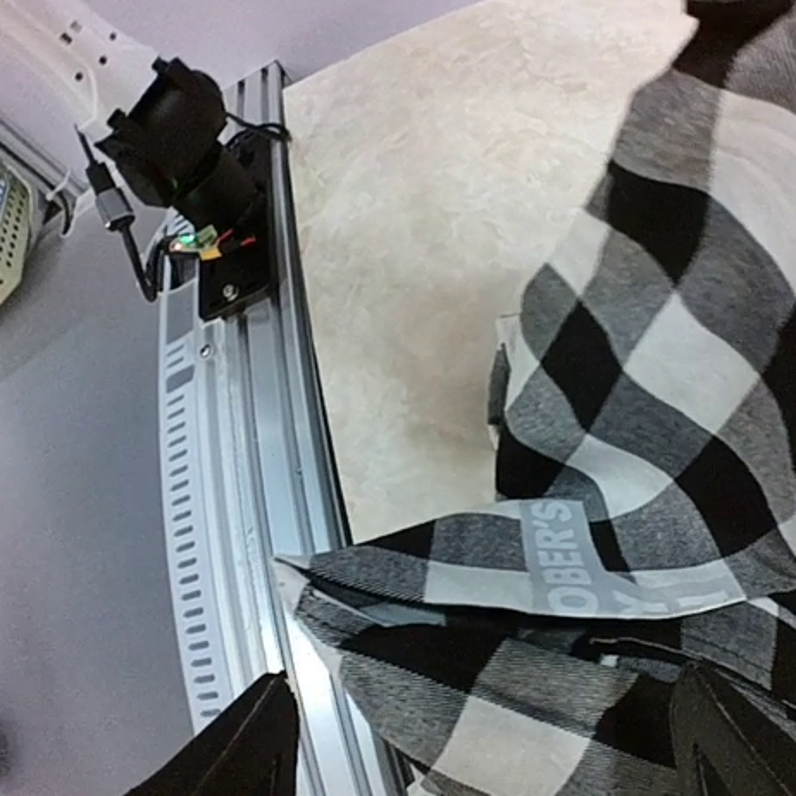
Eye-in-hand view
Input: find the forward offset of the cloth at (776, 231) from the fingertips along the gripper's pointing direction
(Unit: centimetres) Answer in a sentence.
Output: For the fingertips to be even with the cloth at (776, 231), the arm must advance 6.5 centimetres.
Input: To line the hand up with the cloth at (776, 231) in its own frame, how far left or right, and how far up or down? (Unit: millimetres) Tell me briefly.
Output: Move 69 millimetres right and 72 millimetres up.
